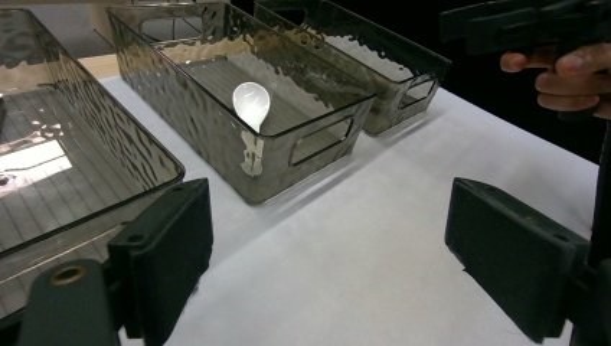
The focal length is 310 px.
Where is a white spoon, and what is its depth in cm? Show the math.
Location: (251, 97)
Edge pixels: (232, 96), (267, 112)
Size in the image = sqrt((267 - 232)**2 + (112 - 96)**2) = 38 px
True size ~ 4.4 cm
Distance from the camera = focal length * true size / size in the image = 310 * 4.4 / 38 = 35.9 cm
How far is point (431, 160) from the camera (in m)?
0.381
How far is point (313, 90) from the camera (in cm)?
36.7
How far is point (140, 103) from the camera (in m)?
0.341
